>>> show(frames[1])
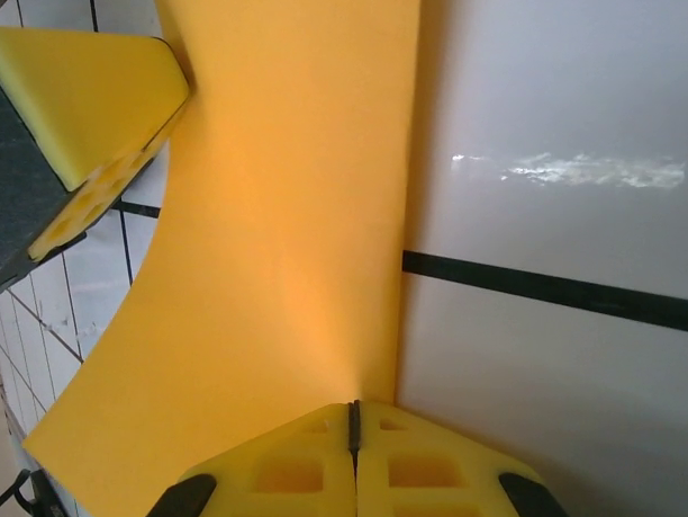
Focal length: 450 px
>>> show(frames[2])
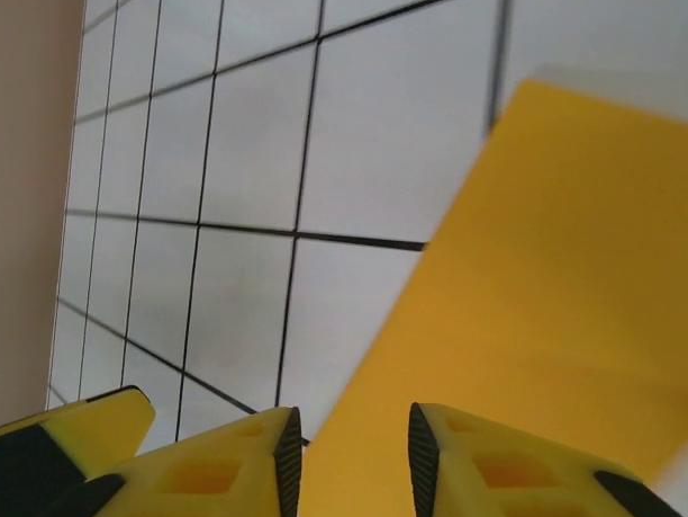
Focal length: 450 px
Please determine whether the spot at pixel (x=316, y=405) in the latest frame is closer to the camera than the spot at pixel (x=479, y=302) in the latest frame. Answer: No.
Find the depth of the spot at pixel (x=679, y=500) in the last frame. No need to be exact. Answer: 116 mm from the camera.
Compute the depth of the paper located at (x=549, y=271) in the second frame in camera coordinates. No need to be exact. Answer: The depth is 142 mm.
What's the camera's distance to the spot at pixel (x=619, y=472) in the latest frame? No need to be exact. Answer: Roughly 62 mm from the viewpoint.
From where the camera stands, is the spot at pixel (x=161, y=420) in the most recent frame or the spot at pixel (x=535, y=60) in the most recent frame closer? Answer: The spot at pixel (x=535, y=60) in the most recent frame is nearer the lens.
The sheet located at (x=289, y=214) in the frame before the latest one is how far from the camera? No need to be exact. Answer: Approximately 101 mm.
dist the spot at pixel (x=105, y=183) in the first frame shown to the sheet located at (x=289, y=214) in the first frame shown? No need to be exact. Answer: My estimate is 51 mm.
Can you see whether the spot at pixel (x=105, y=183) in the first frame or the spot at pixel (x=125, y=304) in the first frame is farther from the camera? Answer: Farther: the spot at pixel (x=125, y=304) in the first frame
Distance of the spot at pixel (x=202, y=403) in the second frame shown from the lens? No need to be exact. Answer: 281 mm.
